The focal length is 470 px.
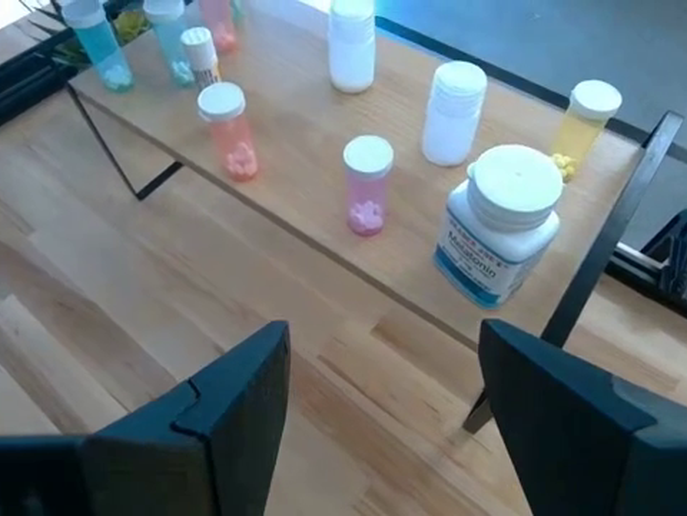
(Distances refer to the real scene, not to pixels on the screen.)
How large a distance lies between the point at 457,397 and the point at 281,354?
32.9 centimetres

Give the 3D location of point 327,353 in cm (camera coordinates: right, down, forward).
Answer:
(-1.4, 8.3, 40.6)

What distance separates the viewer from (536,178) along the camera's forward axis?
0.659ft

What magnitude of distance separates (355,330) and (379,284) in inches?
6.03

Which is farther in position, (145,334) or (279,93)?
(145,334)

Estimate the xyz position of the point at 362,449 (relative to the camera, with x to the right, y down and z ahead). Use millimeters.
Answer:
(15, 151, 365)

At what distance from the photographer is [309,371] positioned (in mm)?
398

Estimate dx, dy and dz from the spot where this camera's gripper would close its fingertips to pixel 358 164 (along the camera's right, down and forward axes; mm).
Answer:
(-4, -67, 128)

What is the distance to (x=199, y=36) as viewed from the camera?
0.918 feet

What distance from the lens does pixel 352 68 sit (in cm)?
33.8

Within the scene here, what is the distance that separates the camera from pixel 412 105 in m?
0.352

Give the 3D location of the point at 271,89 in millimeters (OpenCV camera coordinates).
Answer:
(-56, -131, 363)

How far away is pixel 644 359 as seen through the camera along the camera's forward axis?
1.293 ft

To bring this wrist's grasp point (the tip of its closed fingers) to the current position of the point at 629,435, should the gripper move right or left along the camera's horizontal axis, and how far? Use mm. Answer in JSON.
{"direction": "right", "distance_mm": 25}

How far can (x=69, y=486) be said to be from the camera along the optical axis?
0.117 ft

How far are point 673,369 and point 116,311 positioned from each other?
1.619 feet

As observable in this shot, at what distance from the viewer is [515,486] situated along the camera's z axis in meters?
0.351

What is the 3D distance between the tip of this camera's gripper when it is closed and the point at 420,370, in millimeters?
304

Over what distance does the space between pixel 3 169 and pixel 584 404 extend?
62.7 cm

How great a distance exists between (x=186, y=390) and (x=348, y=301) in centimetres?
36.3

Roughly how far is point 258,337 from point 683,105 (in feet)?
7.282

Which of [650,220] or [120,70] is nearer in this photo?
[120,70]

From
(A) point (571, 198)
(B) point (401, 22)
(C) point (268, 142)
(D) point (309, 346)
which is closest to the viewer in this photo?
(A) point (571, 198)

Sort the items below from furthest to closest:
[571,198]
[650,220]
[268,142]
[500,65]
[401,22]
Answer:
[401,22]
[500,65]
[650,220]
[268,142]
[571,198]

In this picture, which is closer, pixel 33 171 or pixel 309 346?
pixel 309 346

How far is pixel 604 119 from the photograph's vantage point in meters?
0.263

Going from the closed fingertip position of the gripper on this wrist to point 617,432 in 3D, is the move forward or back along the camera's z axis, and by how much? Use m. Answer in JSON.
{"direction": "back", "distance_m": 0.049}
